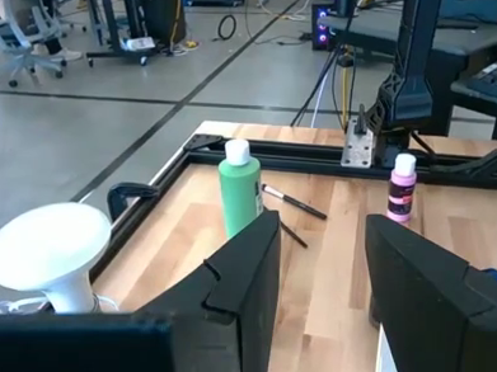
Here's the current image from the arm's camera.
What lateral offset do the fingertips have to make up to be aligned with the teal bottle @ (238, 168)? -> Left: 67 millimeters.
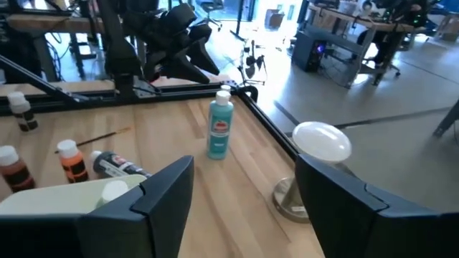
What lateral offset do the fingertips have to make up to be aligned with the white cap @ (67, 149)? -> Left: 282 millimeters.
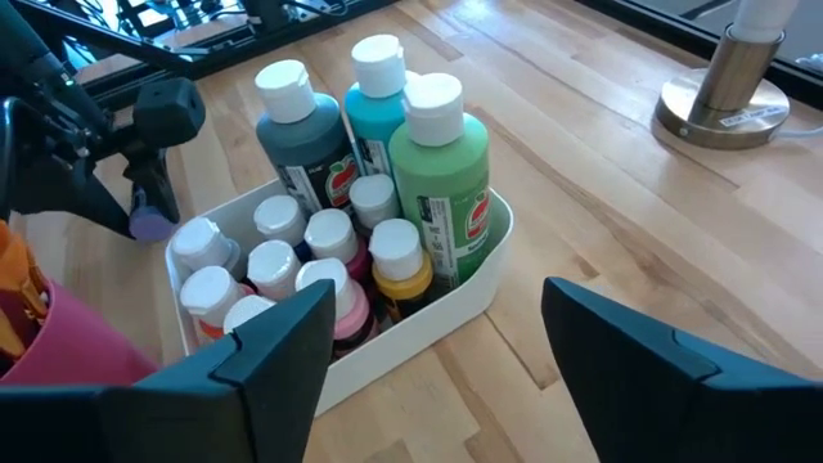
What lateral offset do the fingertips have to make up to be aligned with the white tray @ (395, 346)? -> Left: 20 millimeters.
